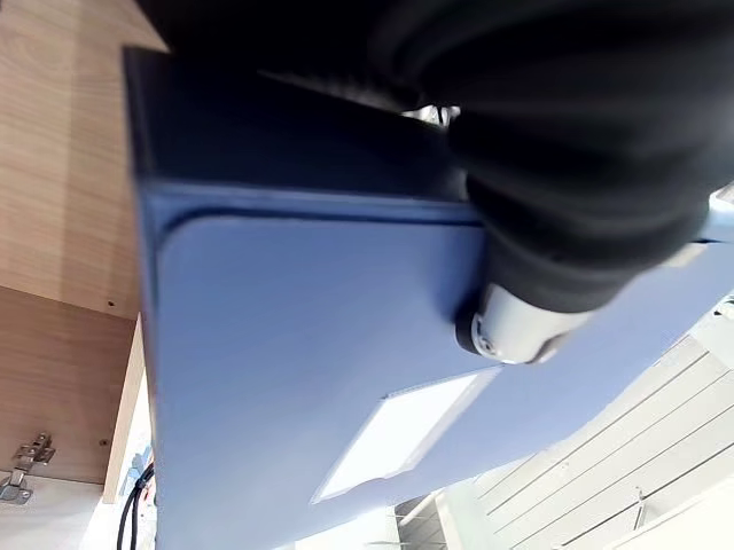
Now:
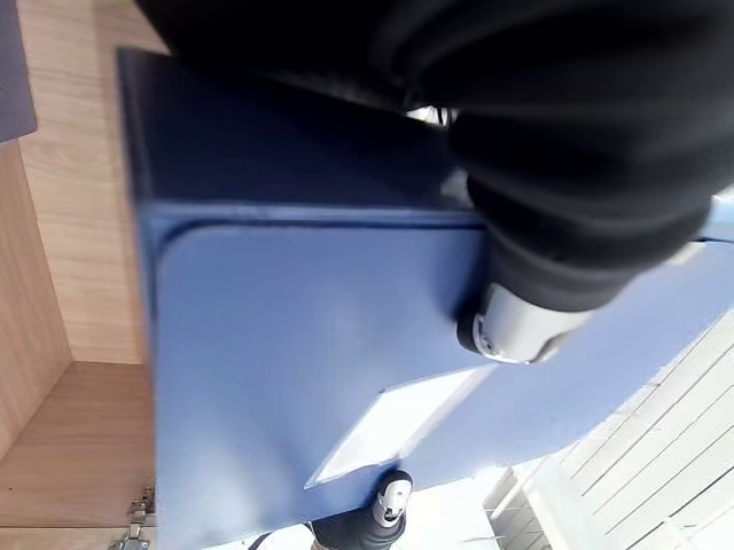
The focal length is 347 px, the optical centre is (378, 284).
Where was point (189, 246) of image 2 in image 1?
on the gripper
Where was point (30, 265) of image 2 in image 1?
out of view
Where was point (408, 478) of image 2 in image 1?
hidden
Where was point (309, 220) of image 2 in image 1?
moved
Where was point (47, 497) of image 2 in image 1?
out of view
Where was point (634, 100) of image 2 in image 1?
on the gripper
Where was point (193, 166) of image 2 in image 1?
on the gripper
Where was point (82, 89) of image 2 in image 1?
out of view
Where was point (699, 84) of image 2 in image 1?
on the gripper
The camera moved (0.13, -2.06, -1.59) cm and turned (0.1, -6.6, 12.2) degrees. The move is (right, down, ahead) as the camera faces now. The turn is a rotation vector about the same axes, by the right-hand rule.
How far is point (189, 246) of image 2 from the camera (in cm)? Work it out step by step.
In image 1: it moves with the camera, so can't triangulate
Depth by eye: about 5.6 cm
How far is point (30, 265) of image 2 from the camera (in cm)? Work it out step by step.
In image 1: out of view, so can't triangulate
Depth by eye: about 59.9 cm
